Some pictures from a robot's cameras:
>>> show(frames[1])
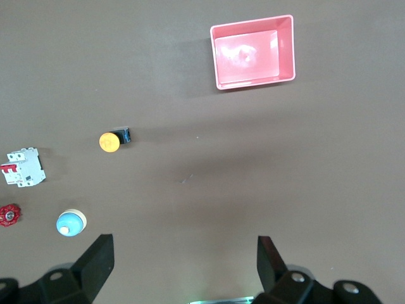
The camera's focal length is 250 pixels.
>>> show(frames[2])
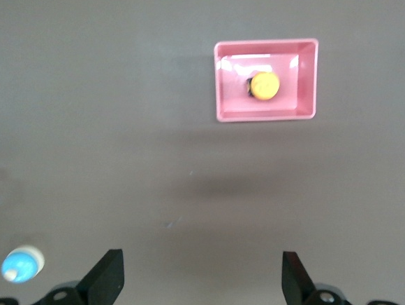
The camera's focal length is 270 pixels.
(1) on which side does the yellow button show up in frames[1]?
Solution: left
